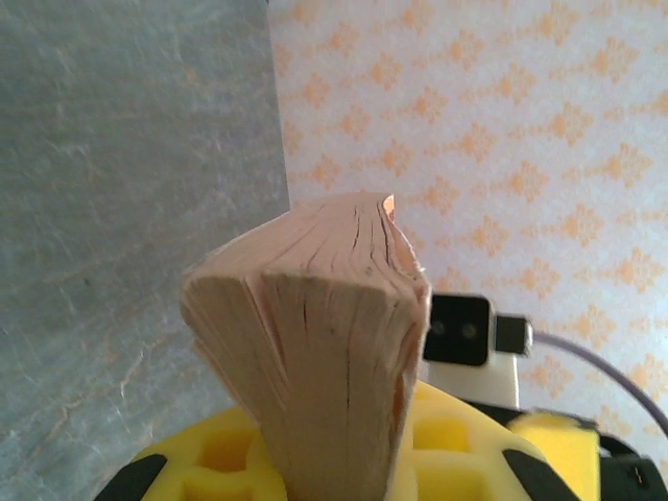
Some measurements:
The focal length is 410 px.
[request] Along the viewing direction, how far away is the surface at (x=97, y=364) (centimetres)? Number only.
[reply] 31.2
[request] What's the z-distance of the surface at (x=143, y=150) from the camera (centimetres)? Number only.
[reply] 37.8
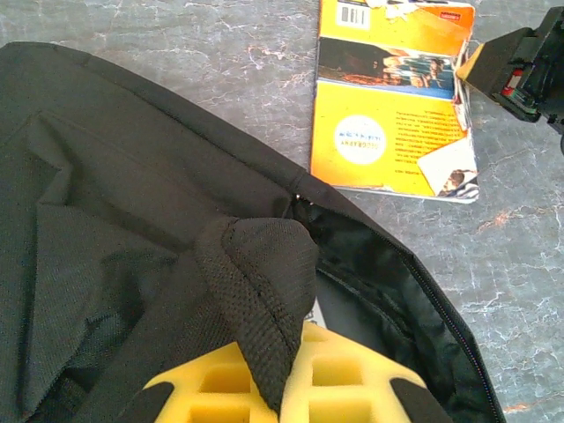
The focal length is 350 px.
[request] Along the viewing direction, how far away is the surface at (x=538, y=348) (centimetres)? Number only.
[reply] 31.4
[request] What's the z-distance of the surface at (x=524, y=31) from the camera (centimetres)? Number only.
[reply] 28.2
